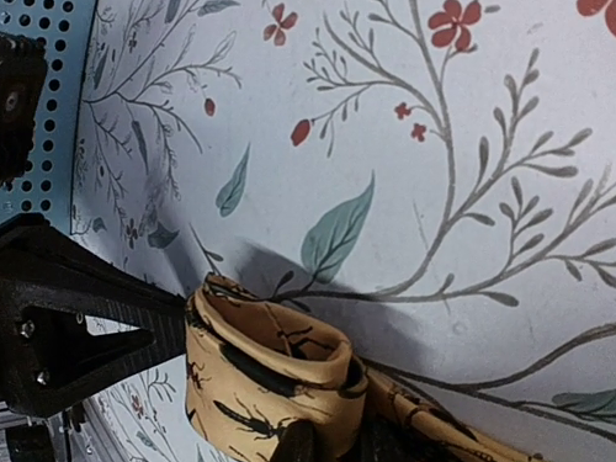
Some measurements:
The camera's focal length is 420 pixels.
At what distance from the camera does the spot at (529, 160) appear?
About 7.0 cm.
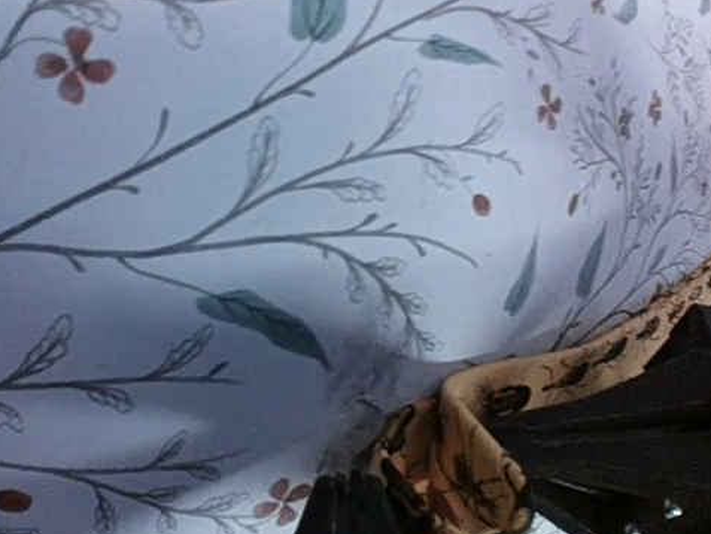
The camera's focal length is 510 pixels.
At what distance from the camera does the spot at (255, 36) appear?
About 8.6 cm.
